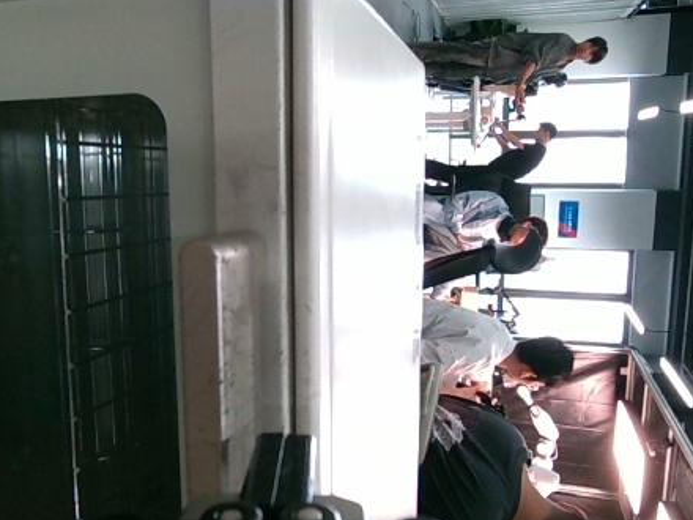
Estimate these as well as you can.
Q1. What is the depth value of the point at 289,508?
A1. 0.113 m

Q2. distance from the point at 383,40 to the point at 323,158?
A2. 0.088 m

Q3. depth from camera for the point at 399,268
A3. 0.283 m

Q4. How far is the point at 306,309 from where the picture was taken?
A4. 0.175 m

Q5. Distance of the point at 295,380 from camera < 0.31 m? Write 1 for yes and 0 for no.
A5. 1

